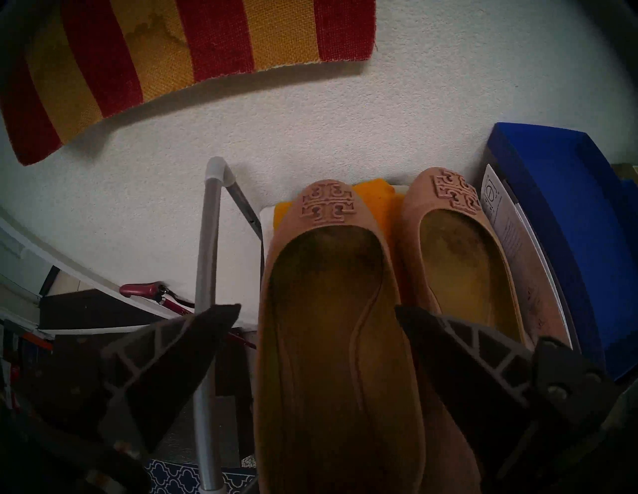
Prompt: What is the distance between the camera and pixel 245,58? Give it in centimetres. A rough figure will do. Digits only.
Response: 16

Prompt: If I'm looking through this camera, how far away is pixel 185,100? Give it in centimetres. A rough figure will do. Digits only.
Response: 20

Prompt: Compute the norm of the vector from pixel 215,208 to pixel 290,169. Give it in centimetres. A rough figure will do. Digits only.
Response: 13

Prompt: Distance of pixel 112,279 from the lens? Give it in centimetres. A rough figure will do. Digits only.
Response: 48

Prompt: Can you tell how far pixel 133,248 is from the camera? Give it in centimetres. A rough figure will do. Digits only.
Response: 39

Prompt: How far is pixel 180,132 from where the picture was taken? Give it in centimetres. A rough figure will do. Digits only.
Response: 23

